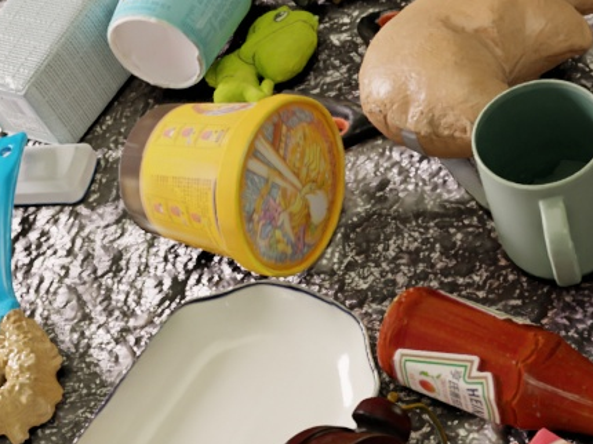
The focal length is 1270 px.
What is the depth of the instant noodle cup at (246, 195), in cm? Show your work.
Edge pixels: (119, 181), (344, 181)
Actual size ~ 15.0 cm
Size in pixels = 344 - 119 = 225 px
Depth = focal length * actual size / size in pixels = 1270 * 15.0 / 225 = 84.7 cm
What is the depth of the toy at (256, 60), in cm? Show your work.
Edge pixels: (306, 10), (219, 102)
Actual size ~ 9.8 cm
Size in pixels = sqrt((306 - 219)**2 + (102 - 10)**2) = 127 px
Depth = focal length * actual size / size in pixels = 1270 * 9.8 / 127 = 98.0 cm
